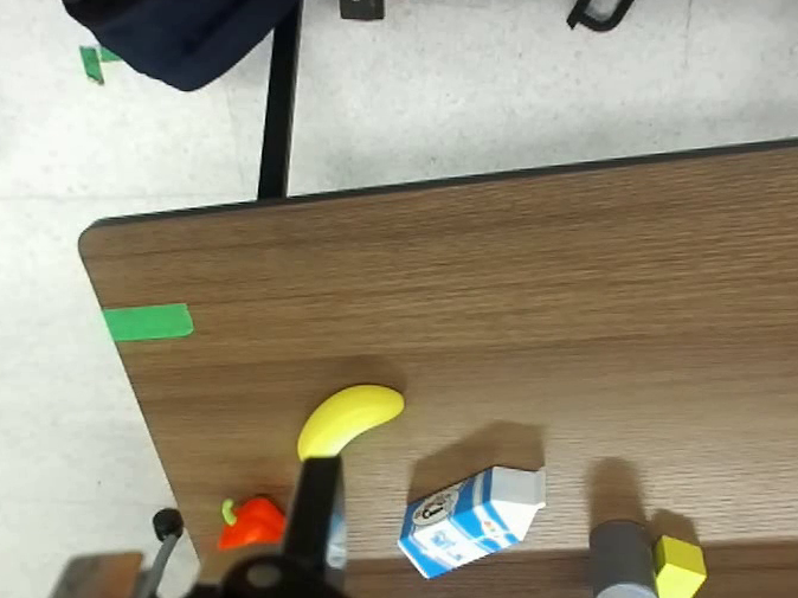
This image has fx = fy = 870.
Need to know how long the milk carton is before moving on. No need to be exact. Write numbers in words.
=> eleven centimetres
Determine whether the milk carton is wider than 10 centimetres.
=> no
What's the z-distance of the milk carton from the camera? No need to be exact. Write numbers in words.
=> fifty-eight centimetres
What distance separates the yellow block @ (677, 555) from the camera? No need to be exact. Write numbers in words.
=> sixty centimetres
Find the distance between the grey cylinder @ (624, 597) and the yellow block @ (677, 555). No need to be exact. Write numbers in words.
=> six centimetres
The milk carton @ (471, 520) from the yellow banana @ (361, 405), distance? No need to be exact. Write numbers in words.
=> eleven centimetres
